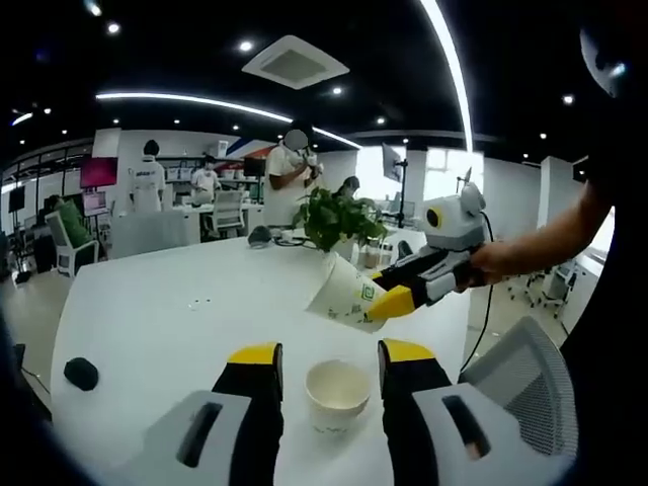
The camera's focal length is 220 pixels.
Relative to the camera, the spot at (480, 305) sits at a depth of 205.7 centimeters.
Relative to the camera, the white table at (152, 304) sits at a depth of 42.1 centimeters.
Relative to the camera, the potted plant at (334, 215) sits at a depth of 80.5 centimeters.
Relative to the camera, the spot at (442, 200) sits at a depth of 22.2 centimeters.
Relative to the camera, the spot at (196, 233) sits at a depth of 244.1 centimeters.
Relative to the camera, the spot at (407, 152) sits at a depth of 538.3 centimeters.
